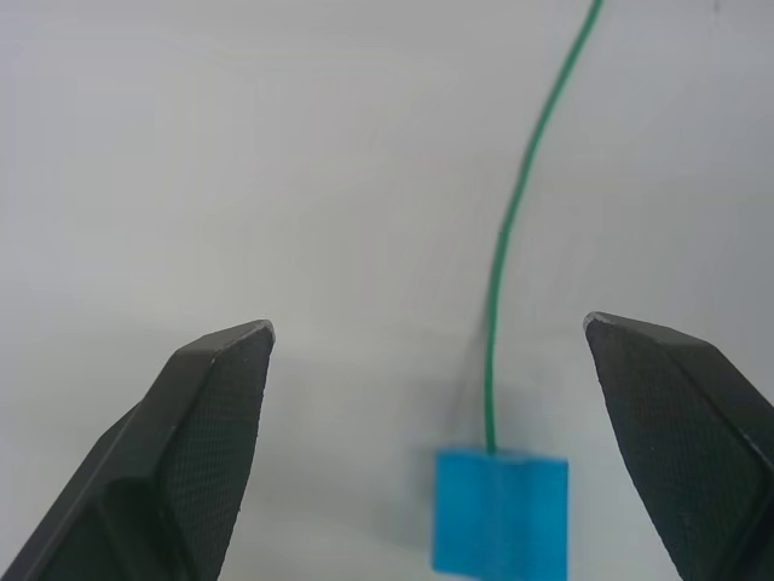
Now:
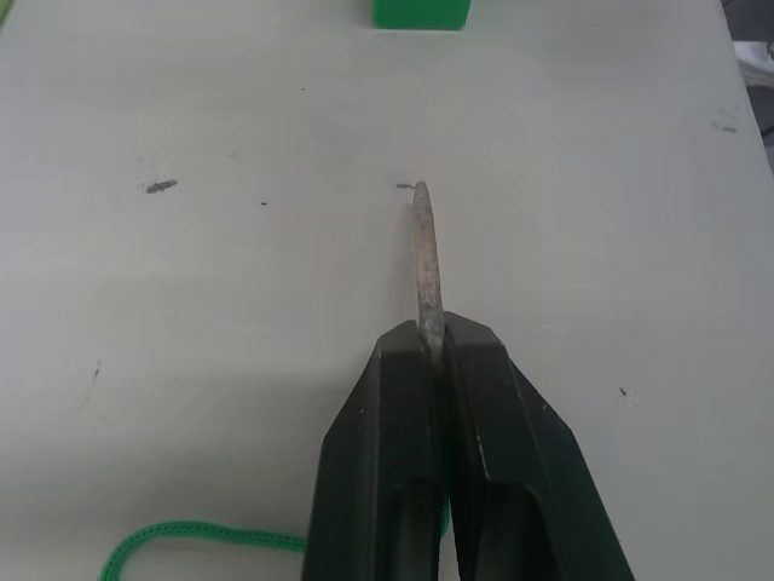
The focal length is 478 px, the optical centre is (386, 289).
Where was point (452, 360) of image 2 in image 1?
on the gripper
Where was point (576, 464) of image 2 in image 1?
on the gripper
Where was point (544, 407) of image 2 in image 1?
on the gripper
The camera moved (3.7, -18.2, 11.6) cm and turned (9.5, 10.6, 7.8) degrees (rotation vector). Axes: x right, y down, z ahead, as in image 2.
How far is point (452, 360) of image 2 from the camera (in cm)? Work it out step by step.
Match in image 1: it moves with the camera, so can't triangulate
Depth by eye: about 7.8 cm
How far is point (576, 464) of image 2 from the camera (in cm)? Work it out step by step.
Match in image 1: it moves with the camera, so can't triangulate
Depth by eye: about 6.1 cm
